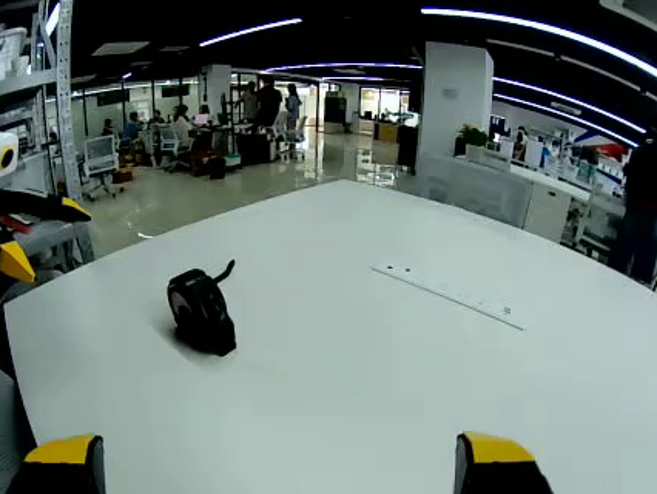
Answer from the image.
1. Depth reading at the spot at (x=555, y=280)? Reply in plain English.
In camera coordinates, the spot at (x=555, y=280) has a depth of 63.4 cm.
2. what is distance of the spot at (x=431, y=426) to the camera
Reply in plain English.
Measured from the camera, the spot at (x=431, y=426) is 28.8 cm away.
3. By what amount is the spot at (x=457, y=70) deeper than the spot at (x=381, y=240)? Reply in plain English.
Along the optical axis, the spot at (x=457, y=70) lies beyond the spot at (x=381, y=240) by 384.2 cm.
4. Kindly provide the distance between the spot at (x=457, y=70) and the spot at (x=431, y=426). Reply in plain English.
The direct distance between the spot at (x=457, y=70) and the spot at (x=431, y=426) works out to 571.3 cm.
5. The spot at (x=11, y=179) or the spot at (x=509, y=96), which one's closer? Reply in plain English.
Of the spot at (x=509, y=96) and the spot at (x=11, y=179), the shallower in depth is the spot at (x=11, y=179).
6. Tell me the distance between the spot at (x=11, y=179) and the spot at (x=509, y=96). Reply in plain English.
The vector from the spot at (x=11, y=179) to the spot at (x=509, y=96) has a length of 706.7 cm.
